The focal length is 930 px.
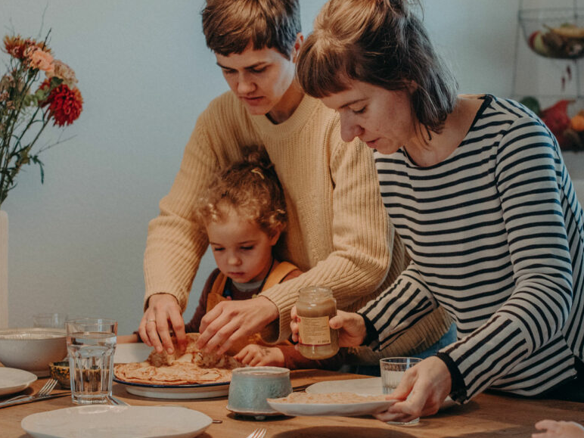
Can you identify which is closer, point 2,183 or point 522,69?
point 2,183

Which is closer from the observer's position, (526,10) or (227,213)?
(227,213)

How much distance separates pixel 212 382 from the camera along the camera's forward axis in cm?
150

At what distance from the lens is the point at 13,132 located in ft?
6.54

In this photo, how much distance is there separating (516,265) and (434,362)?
213 millimetres

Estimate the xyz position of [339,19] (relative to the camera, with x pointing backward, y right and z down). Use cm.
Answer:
(-136, 7, -29)

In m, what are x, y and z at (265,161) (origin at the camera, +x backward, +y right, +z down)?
(-1.95, -0.06, -0.12)

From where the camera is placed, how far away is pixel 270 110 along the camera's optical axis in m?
1.85

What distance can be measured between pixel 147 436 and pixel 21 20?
1.25m

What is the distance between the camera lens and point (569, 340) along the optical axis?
4.79 feet

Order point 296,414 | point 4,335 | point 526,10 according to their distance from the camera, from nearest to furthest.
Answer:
point 296,414 → point 4,335 → point 526,10

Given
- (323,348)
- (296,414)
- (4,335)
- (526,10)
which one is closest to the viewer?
(296,414)

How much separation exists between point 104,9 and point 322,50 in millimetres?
1082

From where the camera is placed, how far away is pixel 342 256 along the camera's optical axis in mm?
1686

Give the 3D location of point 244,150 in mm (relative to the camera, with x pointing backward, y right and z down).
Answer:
(-1991, -101, -146)

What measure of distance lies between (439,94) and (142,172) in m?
1.18

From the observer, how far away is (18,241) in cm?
215

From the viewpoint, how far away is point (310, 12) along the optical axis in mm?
2741

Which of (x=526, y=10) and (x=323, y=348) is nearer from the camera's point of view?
(x=323, y=348)

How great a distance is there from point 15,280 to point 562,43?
2088 mm

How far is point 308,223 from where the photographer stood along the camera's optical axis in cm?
185

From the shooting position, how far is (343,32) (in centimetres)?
135

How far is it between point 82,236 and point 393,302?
99cm
